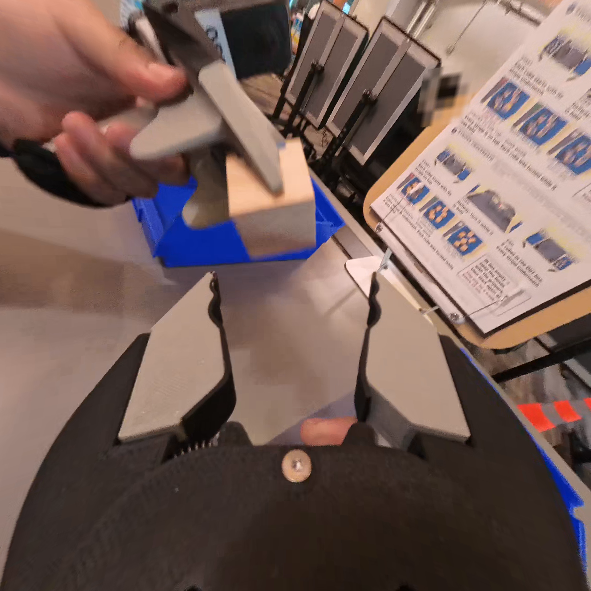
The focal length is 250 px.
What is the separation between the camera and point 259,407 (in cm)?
27.9

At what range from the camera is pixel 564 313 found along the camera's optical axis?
1.068ft

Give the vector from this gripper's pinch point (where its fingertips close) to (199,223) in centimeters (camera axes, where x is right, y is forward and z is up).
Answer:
(-6.4, 1.3, 3.4)

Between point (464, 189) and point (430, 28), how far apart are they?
6.972 m

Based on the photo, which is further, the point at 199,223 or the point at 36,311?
the point at 36,311

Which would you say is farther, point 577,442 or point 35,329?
point 577,442

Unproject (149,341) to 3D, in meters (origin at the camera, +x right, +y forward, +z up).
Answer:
(-0.050, 0.085, -0.016)

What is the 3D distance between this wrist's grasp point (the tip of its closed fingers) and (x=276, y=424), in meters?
0.202

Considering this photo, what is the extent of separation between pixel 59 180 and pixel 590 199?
0.526m

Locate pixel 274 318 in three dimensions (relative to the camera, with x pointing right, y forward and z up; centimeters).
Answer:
(-3.1, 36.5, -3.3)

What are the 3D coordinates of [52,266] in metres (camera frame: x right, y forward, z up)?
(-0.252, 0.257, 0.031)

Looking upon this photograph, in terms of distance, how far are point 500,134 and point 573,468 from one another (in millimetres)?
2983

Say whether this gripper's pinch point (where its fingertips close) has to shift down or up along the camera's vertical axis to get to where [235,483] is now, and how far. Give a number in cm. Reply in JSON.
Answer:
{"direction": "down", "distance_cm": 5.0}

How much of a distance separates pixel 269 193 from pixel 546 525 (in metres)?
0.127

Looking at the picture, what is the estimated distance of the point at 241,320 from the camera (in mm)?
333

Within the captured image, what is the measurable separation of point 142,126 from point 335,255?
1.466ft

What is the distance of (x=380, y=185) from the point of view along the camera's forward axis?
17.73 inches

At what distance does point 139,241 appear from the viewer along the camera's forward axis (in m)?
0.327

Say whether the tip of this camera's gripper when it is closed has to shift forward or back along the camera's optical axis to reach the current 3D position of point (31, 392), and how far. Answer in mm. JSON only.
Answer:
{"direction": "forward", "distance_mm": 44}

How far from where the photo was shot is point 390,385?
0.070 m

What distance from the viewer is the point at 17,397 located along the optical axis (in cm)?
19.1

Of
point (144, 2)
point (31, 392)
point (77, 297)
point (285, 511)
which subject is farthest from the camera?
point (77, 297)

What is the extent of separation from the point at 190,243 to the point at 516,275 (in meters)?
0.442

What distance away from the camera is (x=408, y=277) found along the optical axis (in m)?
1.207

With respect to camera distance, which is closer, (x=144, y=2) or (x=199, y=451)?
(x=199, y=451)

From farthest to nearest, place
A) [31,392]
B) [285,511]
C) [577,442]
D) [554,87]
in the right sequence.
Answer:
[577,442] > [554,87] > [31,392] > [285,511]

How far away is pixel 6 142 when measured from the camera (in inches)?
5.91
